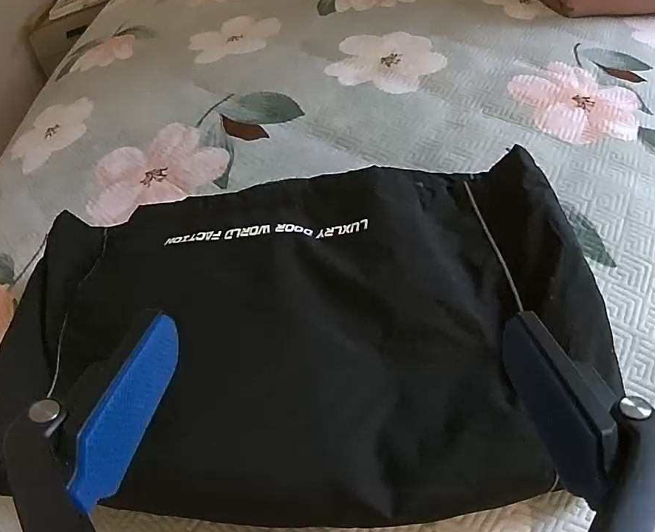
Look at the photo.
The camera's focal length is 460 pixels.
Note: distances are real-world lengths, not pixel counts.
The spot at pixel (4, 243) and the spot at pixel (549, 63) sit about 92.2 cm from each other.
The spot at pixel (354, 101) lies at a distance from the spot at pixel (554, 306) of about 43.8 cm.
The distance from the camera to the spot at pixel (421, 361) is 33.6 cm.
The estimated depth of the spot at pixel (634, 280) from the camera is 40.0 cm.
